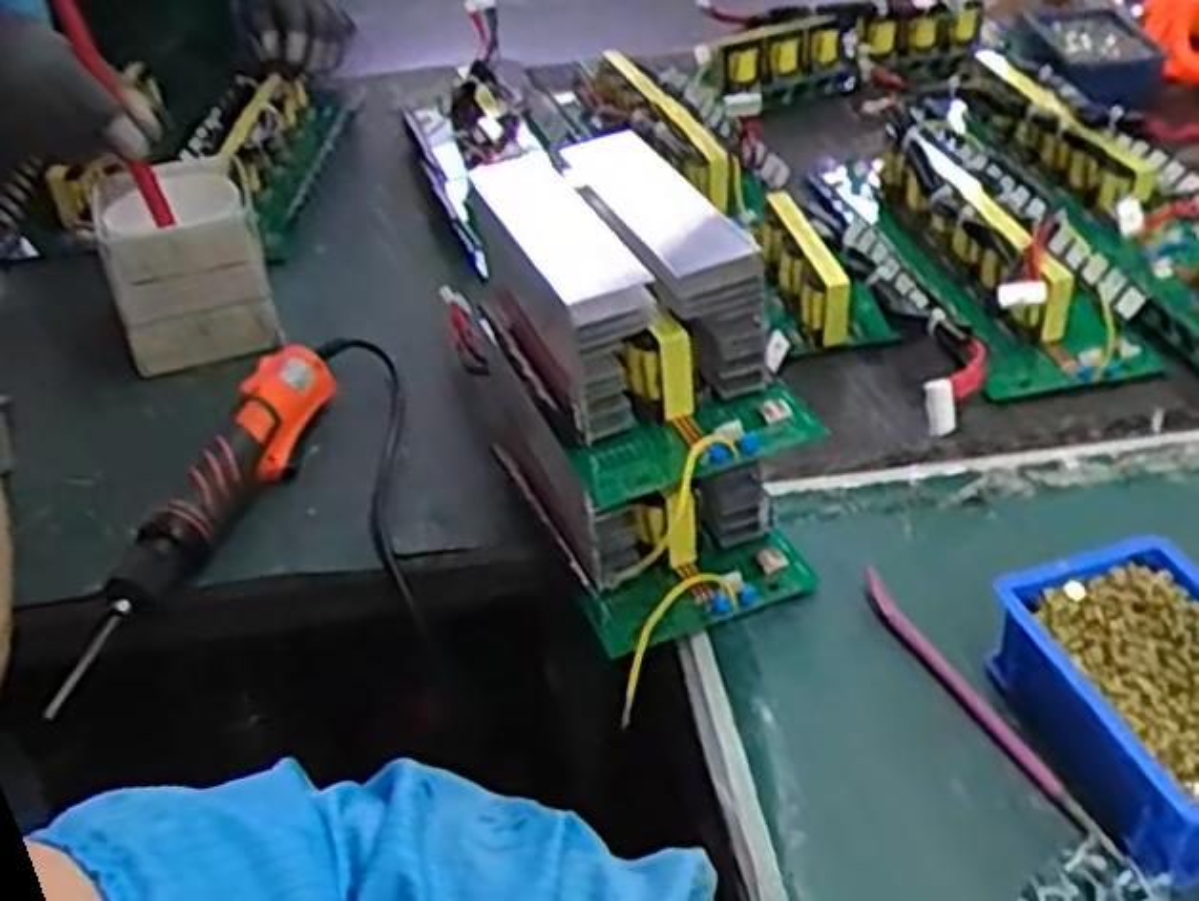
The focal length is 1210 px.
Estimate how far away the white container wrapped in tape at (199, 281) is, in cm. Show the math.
Edge pixels: (161, 163), (211, 363)
Real span across the view ≈ 14.6 cm
Apparent span = √((211 − 161)² + (363 − 163)²) = 206 px
Depth = focal length × real span ÷ apparent span = 1210 × 14.6 ÷ 206 = 85.8 cm
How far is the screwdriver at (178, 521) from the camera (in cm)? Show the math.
Edge pixels: (316, 350), (52, 718)
Real span across the view ≈ 26.8 cm
Apparent span = √((316 − 52)² + (718 − 350)²) = 453 px
Depth = focal length × real span ÷ apparent span = 1210 × 26.8 ÷ 453 = 71.6 cm
